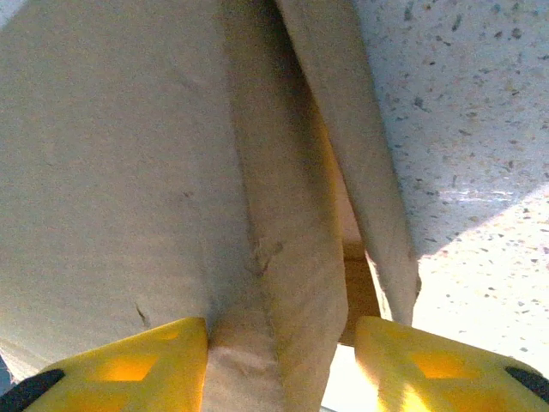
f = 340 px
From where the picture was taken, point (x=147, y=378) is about 62 millimeters away.
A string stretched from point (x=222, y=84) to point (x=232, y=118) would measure 8 millimeters.
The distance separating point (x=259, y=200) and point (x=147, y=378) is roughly 45 millimeters.
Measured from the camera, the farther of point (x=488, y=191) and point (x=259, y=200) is point (x=488, y=191).
